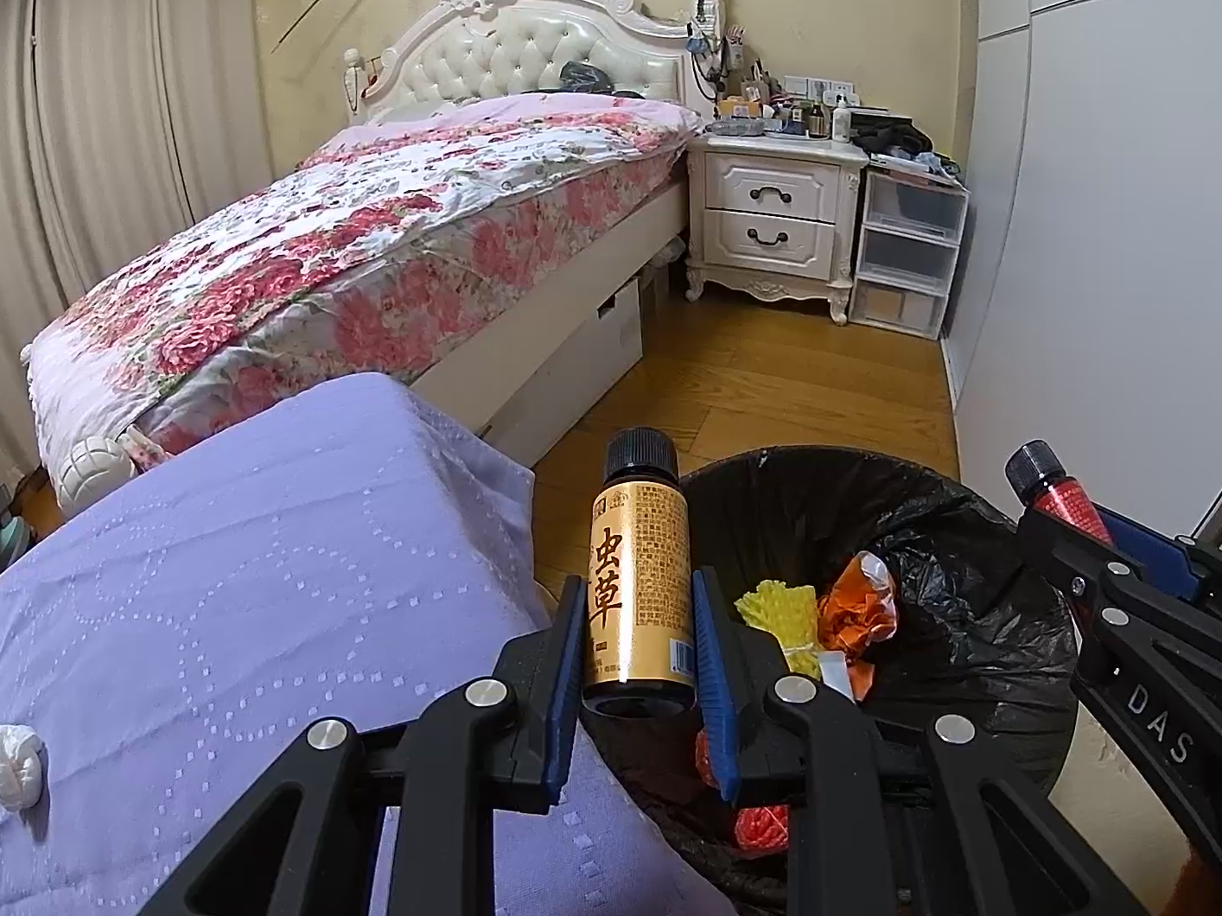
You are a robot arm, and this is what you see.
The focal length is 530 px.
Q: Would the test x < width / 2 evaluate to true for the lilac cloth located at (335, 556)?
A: Yes.
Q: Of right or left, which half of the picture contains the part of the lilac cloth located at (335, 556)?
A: Left.
